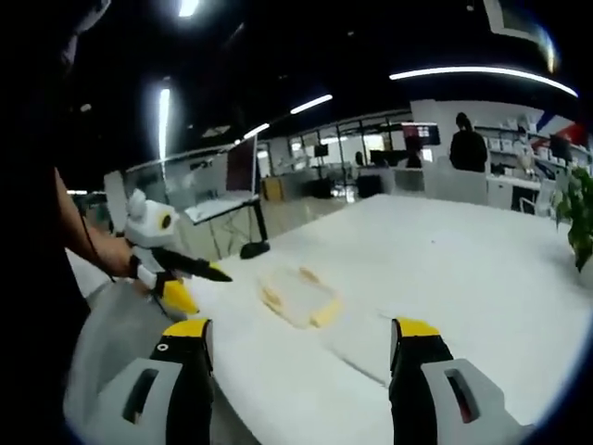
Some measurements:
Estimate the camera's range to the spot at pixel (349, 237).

From where the picture was taken, the spot at pixel (349, 237) is about 627 mm away.

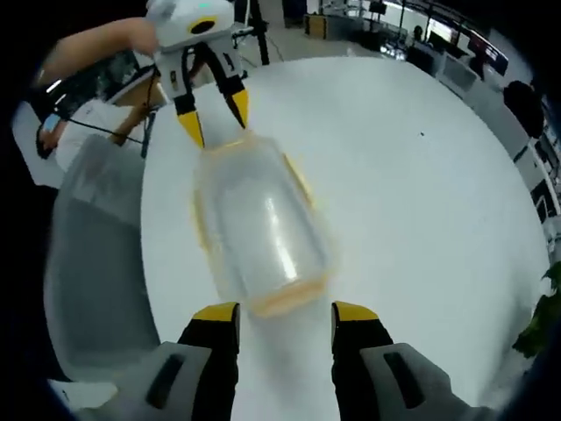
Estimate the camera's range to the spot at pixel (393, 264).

From where the picture was taken, the spot at pixel (393, 264) is about 205 mm away.

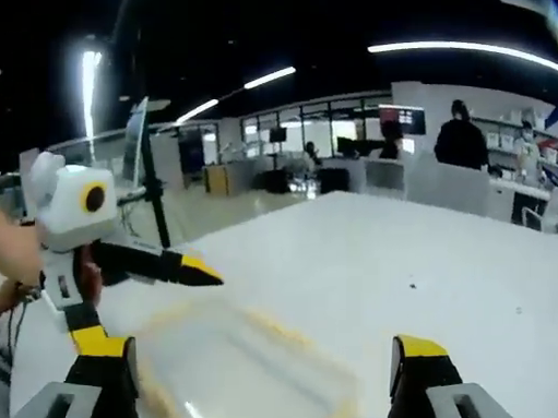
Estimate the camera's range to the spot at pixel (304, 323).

From where the picture was taken, the spot at pixel (304, 323) is about 269 mm away.

